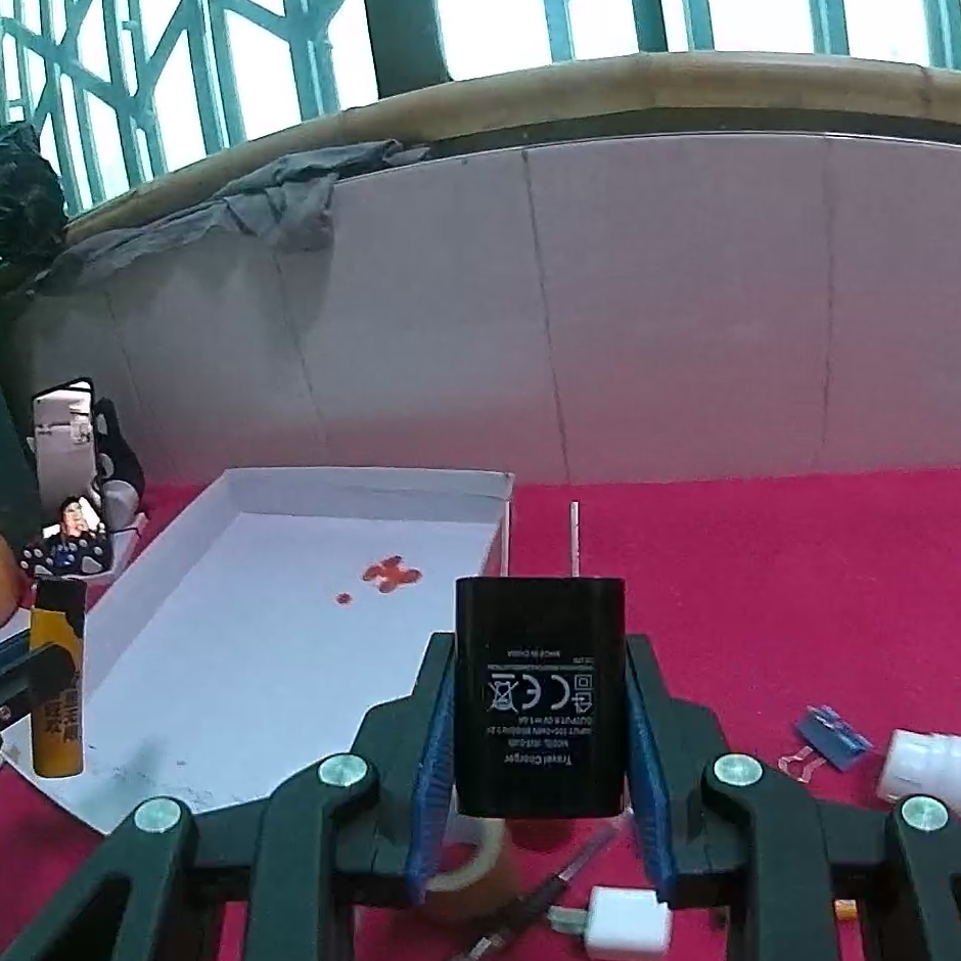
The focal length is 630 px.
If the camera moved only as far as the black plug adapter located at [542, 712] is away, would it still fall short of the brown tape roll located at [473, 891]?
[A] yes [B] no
A
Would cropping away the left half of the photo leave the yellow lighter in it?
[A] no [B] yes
A
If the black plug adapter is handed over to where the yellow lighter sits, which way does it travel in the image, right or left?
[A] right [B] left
B
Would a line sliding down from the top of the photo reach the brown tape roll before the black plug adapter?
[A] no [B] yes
A
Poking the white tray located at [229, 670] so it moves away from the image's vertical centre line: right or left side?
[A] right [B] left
A
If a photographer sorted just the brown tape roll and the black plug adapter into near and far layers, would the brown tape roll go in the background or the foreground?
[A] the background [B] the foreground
A
